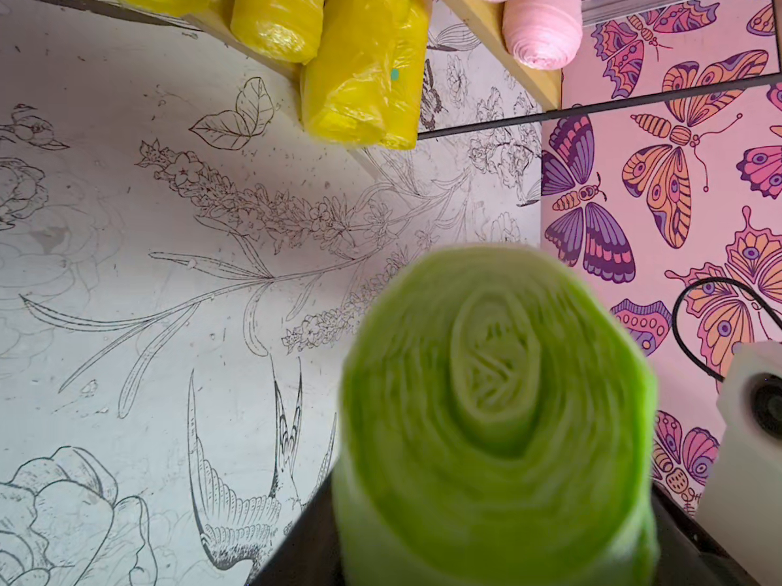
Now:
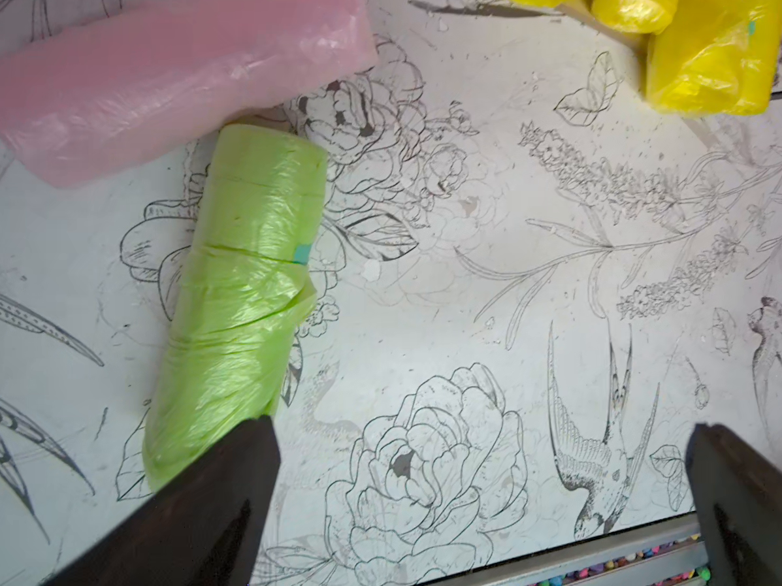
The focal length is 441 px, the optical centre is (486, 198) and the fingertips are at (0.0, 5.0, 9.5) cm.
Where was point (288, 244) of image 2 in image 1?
out of view
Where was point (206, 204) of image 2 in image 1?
out of view
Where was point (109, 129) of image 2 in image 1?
out of view
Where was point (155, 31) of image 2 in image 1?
out of view
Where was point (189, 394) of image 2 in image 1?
out of view
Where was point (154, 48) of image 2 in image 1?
out of view
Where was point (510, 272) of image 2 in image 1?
[125, 318]
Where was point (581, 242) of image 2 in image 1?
[233, 274]
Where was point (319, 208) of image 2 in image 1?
out of view
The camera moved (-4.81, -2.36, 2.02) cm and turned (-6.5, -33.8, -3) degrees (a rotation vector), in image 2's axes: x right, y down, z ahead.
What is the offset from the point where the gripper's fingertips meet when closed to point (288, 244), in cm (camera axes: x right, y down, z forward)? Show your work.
Same point in image 1: out of view, so can't triangulate
Depth ≈ 19.2 cm
Right of the camera = (x - centre x) * depth / focal length = (288 - 486) * 19.2 / 441 = -8.6 cm
Down from the camera = (y - centre y) * depth / focal length = (244 - 198) * 19.2 / 441 = 2.0 cm
Offset = (right, down, depth) - fingertips = (-8.6, 2.0, 19.2) - (0.0, 5.0, 9.5) = (-8.6, -3.0, 9.7) cm
Between the fingers? no
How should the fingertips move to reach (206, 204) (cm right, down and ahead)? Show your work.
Same point in image 1: out of view, so can't triangulate
Depth ≈ 18.7 cm
Right of the camera = (x - centre x) * depth / focal length = (206 - 486) * 18.7 / 441 = -11.9 cm
Down from the camera = (y - centre y) * depth / focal length = (204 - 198) * 18.7 / 441 = 0.3 cm
Offset = (right, down, depth) - fingertips = (-11.9, 0.3, 18.7) - (0.0, 5.0, 9.5) = (-11.9, -4.7, 9.2) cm
Between the fingers? no
